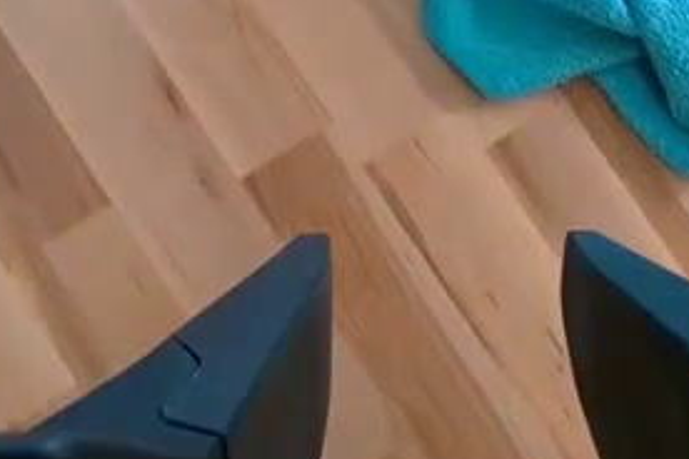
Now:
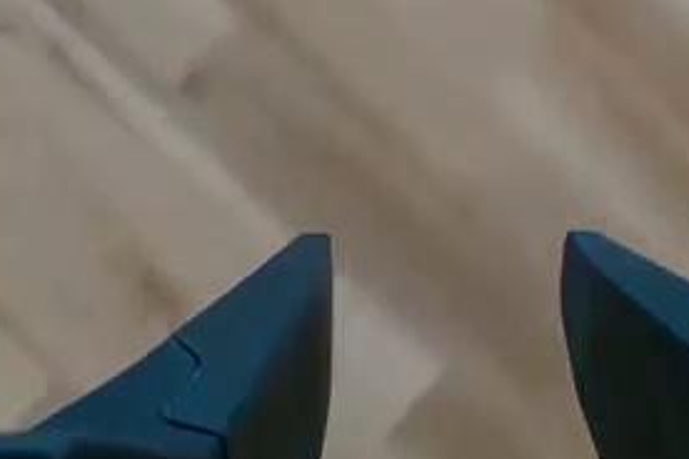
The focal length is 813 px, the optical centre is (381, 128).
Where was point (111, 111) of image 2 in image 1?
out of view
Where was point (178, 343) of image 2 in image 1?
on the gripper
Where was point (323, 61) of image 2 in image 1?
hidden
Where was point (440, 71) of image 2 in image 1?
out of view
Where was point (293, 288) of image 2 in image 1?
on the gripper
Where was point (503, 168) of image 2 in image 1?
out of view
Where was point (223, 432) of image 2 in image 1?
on the gripper
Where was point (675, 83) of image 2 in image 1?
out of view
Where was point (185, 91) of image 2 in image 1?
out of view
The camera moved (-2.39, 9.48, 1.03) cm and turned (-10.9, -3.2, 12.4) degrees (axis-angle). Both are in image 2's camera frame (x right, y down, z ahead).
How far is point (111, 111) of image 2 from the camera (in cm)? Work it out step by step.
Same point in image 1: out of view, so can't triangulate
Depth by eye ≈ 29.3 cm
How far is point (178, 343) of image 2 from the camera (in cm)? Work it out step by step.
Same point in image 1: it moves with the camera, so can't triangulate
Depth by eye ≈ 7.3 cm
